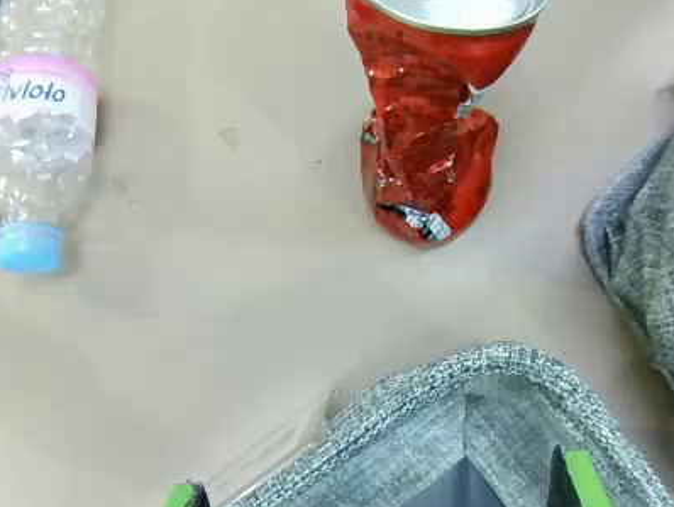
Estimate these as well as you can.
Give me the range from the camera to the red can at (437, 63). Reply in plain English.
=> Roughly 5.8 inches.
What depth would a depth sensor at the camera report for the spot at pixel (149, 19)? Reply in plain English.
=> Maybe 11.7 inches.
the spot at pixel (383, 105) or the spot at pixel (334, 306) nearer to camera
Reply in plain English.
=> Going with the spot at pixel (383, 105).
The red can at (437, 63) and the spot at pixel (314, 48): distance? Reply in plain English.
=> Around 5.6 inches.
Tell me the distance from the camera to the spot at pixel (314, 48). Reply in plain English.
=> Estimated at 10.9 inches.
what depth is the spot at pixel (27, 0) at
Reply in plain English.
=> 10.2 inches from the camera.
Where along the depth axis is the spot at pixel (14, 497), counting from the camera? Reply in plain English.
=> Depth: 10.1 inches.
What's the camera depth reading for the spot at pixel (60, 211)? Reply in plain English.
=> The depth is 9.9 inches.
